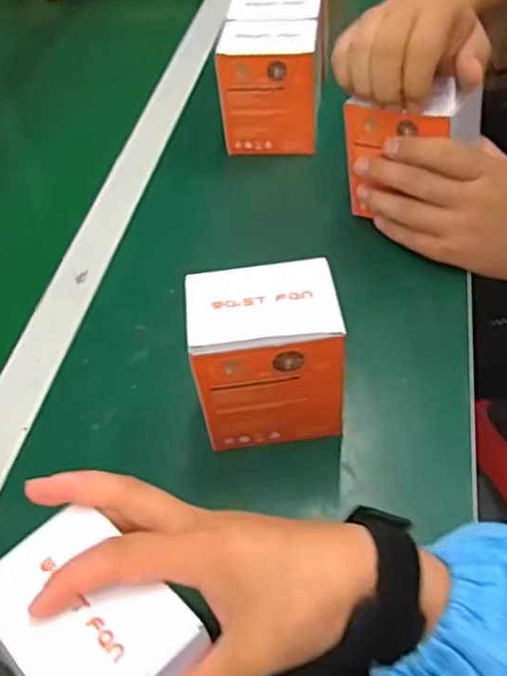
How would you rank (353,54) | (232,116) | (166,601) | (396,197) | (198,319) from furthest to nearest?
(232,116), (396,197), (353,54), (198,319), (166,601)

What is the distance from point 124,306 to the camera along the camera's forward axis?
0.521m

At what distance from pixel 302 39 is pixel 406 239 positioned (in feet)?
0.680

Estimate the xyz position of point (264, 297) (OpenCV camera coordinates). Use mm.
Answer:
(7, -23, 372)

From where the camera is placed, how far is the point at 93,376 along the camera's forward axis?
1.565 ft

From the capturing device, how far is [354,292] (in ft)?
1.690

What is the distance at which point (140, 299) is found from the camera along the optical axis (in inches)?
20.69

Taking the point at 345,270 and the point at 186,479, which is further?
the point at 345,270

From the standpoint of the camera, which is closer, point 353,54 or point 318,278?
point 318,278

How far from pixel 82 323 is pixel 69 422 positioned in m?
0.093

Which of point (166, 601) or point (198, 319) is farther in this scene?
point (198, 319)

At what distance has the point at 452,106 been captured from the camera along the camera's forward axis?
18.47 inches

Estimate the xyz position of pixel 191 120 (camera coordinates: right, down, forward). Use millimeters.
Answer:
(-63, -224, 675)

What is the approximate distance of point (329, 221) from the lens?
1.866 feet

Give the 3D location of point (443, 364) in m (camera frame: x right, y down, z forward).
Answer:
(0.137, 0.019, 0.459)

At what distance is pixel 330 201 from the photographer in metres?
0.583

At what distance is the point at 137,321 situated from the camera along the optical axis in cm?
50.9

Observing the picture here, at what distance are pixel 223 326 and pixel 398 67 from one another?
235mm

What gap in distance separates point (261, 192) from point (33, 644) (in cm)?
44.9

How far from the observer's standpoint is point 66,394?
468 mm

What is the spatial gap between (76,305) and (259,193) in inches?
7.96

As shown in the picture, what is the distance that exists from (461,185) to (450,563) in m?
0.292

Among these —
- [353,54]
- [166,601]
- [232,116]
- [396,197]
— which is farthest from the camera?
[232,116]
